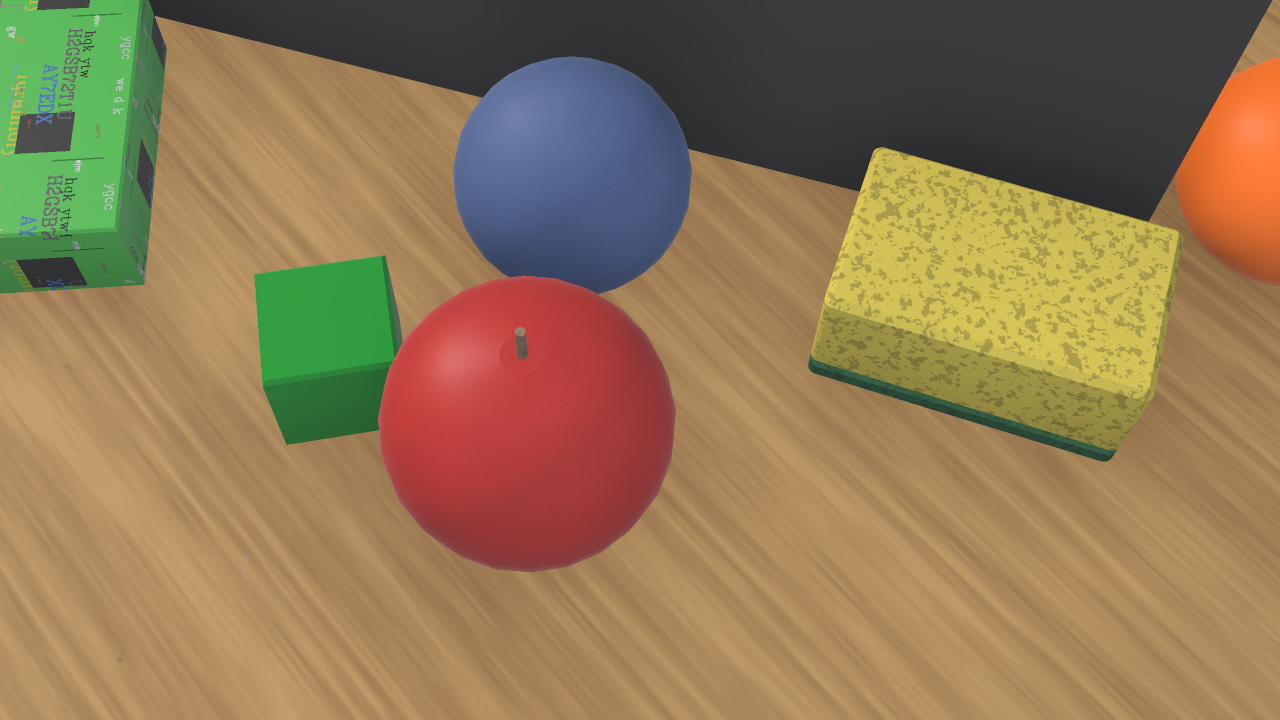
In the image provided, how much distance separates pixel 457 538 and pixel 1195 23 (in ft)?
0.722

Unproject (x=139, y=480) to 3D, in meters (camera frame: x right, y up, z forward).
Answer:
(-0.136, -0.033, 0.395)

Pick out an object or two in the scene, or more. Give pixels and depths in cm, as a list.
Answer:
- cube (327,346): 37.7 cm

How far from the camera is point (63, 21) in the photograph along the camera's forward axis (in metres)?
0.439

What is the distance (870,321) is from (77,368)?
222 mm

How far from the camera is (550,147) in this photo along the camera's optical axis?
376mm

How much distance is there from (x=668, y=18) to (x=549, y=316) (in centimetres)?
11.2

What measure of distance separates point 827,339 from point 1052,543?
3.22 inches

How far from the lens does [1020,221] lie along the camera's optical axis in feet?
1.310

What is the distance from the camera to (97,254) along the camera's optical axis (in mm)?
411

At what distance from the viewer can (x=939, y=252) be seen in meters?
0.394

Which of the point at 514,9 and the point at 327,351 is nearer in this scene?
the point at 327,351

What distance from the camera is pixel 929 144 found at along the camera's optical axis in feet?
1.389

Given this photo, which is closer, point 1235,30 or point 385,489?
point 1235,30

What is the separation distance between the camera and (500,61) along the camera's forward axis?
44.8 centimetres

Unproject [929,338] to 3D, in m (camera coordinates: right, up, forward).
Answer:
(0.076, 0.006, 0.383)

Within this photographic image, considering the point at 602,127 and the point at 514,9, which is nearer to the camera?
the point at 602,127

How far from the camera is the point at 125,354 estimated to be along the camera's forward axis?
41.5cm
